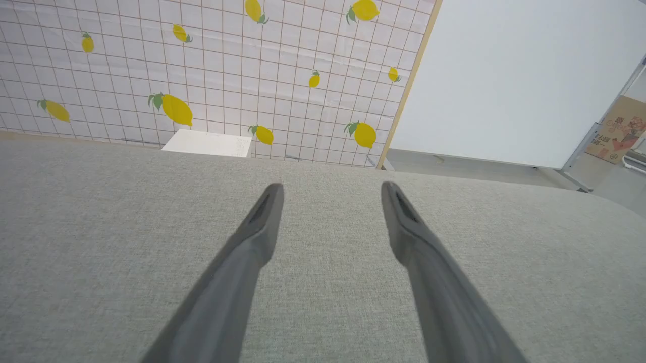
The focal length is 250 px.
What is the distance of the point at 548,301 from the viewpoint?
193 mm

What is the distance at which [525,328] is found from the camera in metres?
0.169

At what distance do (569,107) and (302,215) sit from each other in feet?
5.086

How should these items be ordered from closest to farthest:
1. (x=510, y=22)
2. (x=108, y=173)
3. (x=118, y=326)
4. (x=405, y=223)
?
1. (x=405, y=223)
2. (x=118, y=326)
3. (x=108, y=173)
4. (x=510, y=22)

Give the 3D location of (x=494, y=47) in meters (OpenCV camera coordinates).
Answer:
(0.668, -0.487, 0.930)

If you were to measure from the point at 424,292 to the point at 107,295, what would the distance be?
17.8cm

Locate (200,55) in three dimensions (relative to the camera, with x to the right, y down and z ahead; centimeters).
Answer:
(-33.4, -32.3, 66.7)

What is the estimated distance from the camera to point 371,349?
142 mm

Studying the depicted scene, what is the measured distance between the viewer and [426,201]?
0.294 metres

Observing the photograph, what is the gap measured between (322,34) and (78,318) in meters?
0.731

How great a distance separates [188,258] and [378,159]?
2.715 ft

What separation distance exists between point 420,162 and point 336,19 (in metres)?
0.804

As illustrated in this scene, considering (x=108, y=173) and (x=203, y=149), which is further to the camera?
(x=203, y=149)

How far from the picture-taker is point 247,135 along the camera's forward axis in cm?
81.8

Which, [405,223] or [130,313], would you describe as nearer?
[405,223]

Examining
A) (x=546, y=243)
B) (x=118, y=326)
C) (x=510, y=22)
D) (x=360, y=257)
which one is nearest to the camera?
(x=118, y=326)

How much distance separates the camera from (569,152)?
1.296m

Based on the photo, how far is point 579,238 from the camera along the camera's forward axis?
286 mm

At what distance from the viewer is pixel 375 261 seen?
19.8cm

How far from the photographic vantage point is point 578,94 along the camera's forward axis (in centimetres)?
109.7

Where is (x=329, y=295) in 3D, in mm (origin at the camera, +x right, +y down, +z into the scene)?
(5, 84, 166)

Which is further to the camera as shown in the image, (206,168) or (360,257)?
(206,168)

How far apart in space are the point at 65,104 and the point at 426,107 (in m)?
1.250
